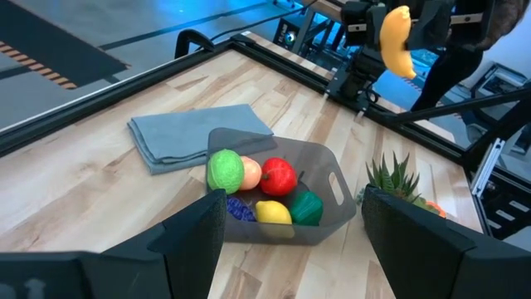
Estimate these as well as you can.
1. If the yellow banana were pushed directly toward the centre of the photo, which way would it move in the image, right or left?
left
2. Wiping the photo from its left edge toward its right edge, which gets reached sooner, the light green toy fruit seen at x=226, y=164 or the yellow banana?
the light green toy fruit
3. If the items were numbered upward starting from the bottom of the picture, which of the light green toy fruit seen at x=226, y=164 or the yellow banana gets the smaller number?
the light green toy fruit
